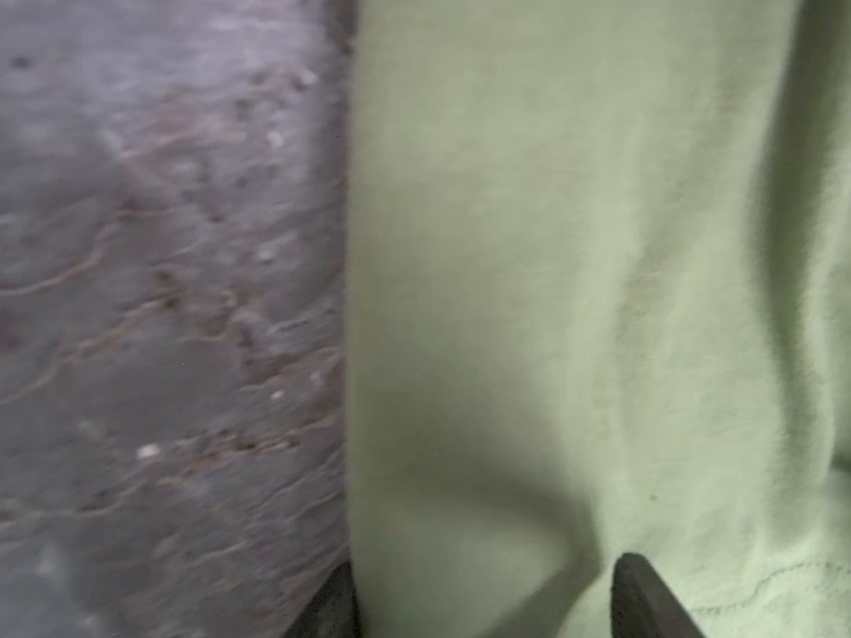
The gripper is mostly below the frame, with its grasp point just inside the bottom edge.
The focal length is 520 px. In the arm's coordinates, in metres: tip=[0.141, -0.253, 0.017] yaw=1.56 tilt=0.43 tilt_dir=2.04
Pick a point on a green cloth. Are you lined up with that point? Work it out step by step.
Green cloth: pixel (734, 99)
Where the gripper would land: (464, 565)
Error right in the image ≈ 0.042 m
Error up in the image ≈ 0.082 m
Image right, in the arm's axes = (cos(yaw), sin(yaw)) = (cos(1.56), sin(1.56)) = (0.011, 1.000)
Image up, in the arm's axes = (-sin(yaw), cos(yaw)) = (-1.000, 0.011)
Move = error right × image right + error up × image up = 0.042 × (0.011, 1.000) + 0.082 × (-1.000, 0.011) = (-0.082, 0.043) m
Goal = tip + move = (0.141, -0.253) + (-0.082, 0.043) = (0.059, -0.210) m
Distance to move = √((-0.082)² + 0.043²) = 0.093 m
Lined up (within 0.02 m)? 0.093 ≥ 0.02, so no
